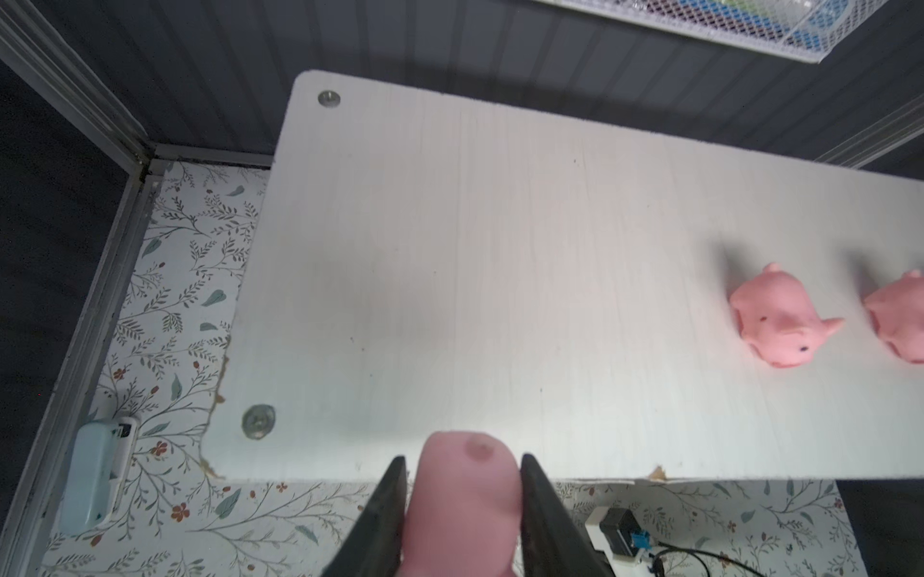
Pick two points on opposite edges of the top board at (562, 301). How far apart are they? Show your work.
True size ≈ 19.6 cm
Edges: (562, 117), (562, 479)
Size in the image = 479 - 117 = 362 px
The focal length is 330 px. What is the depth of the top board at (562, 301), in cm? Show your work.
Distance = focal length × true size / size in the image = 330 × 19.6 / 362 = 17.9 cm
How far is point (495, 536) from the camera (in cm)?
8.0
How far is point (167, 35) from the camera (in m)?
0.392
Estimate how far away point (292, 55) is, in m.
0.416
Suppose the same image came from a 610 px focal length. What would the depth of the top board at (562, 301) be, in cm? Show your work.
Distance = focal length × true size / size in the image = 610 × 19.6 / 362 = 33.0 cm
